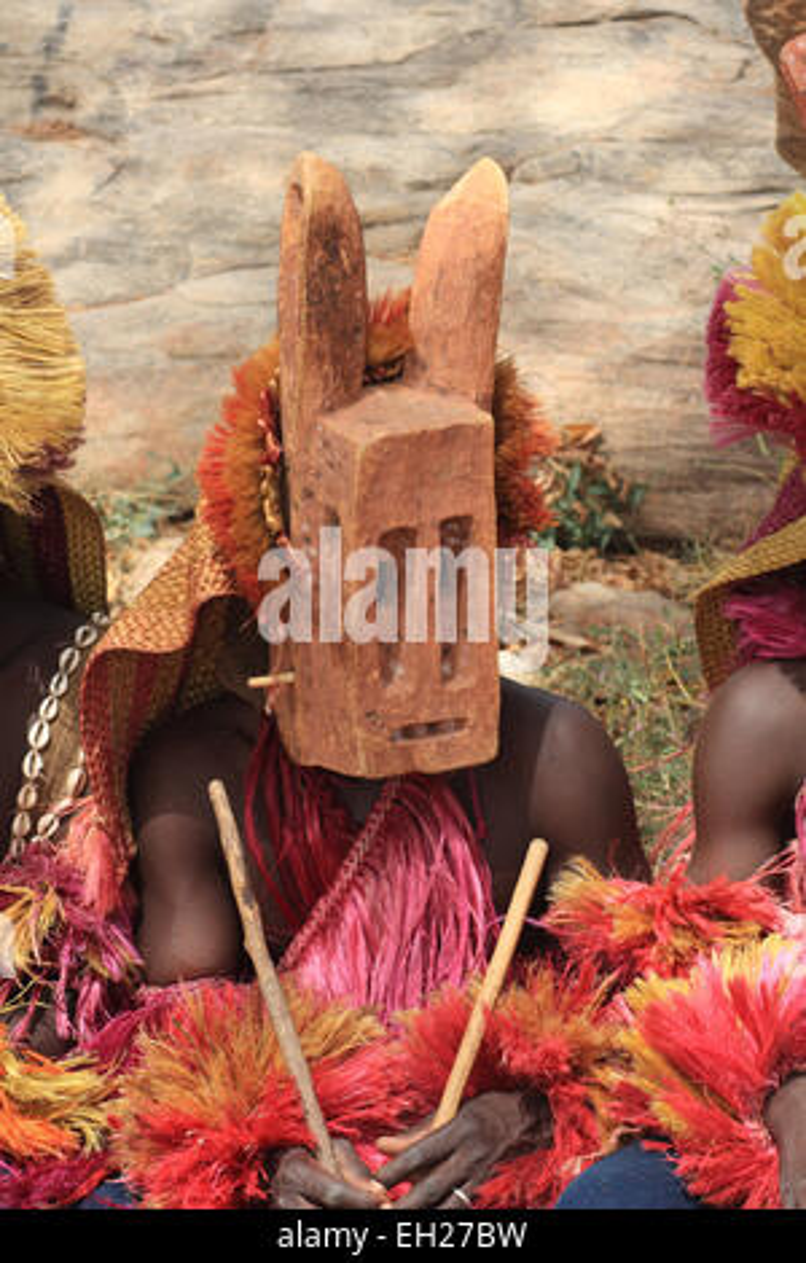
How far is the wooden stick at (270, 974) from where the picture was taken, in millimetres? Roughly 1985 millimetres from the viewpoint.
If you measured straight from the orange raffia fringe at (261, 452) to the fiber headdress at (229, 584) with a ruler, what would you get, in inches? They're about 4.6 inches apart.
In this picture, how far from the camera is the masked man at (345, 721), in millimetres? The masked man at (345, 721) sits about 2004 millimetres away.
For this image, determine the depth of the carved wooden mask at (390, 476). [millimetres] I'd say 1934 millimetres.
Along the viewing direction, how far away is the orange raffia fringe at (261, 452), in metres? Approximately 1.988 metres.
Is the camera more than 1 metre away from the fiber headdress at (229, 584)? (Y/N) Y
